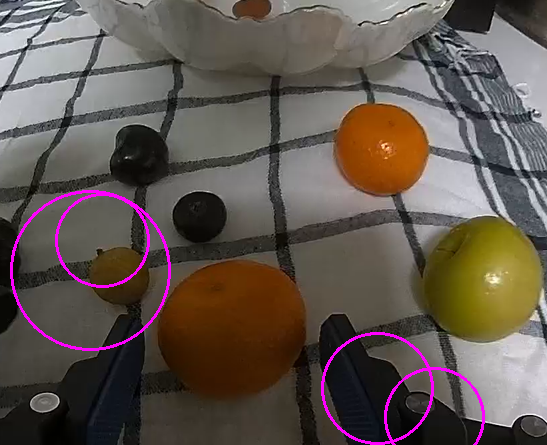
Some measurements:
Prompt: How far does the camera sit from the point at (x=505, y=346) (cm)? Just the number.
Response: 15.2

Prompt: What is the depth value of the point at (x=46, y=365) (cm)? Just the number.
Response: 12.9

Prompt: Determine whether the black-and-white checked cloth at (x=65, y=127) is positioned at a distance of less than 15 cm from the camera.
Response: no

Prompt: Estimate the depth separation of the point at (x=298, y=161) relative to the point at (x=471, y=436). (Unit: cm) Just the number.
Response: 13.2

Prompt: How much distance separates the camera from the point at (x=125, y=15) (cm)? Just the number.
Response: 18.5

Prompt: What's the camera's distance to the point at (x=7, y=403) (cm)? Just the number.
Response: 11.7

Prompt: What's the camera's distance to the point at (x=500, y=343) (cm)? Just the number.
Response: 15.2

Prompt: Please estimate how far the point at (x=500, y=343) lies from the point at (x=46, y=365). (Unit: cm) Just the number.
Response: 18.3

